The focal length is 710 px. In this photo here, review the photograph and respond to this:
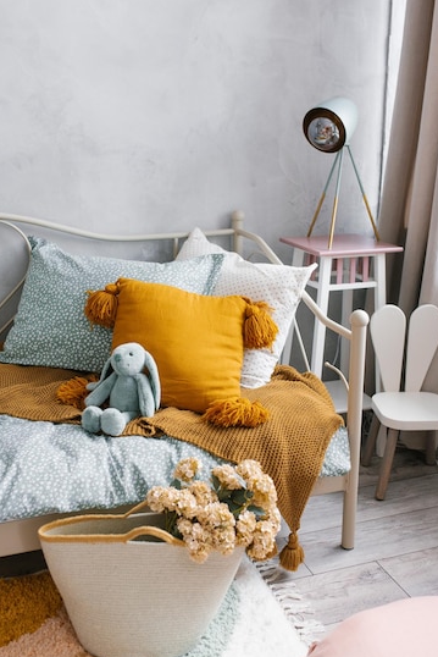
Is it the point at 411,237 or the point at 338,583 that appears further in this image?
the point at 411,237

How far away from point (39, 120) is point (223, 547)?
1472mm

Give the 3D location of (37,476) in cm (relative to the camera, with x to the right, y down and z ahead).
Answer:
(-40, 33, 157)

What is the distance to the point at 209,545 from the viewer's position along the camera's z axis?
1.44m

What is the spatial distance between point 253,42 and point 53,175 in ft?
2.66

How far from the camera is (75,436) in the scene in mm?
1717

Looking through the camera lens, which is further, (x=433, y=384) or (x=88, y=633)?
(x=433, y=384)

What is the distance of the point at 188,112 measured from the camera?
239 cm

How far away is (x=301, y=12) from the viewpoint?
96.1 inches

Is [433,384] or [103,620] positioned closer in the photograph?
[103,620]

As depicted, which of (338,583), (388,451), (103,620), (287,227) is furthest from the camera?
(287,227)

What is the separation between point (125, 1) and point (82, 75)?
0.87ft

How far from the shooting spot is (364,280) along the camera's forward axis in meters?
2.46

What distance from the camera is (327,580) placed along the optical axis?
1.88 metres

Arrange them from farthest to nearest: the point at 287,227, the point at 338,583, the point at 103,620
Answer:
the point at 287,227, the point at 338,583, the point at 103,620

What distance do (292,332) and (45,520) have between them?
1314 millimetres

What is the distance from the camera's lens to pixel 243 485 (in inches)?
61.0

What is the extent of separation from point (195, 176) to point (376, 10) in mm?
879

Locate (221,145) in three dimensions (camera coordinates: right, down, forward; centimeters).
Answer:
(1, -63, 245)

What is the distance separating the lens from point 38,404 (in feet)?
6.10

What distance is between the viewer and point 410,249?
8.08 ft

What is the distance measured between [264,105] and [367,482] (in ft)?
4.39

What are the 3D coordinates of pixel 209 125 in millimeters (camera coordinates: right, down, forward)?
(-33, -692, 2422)
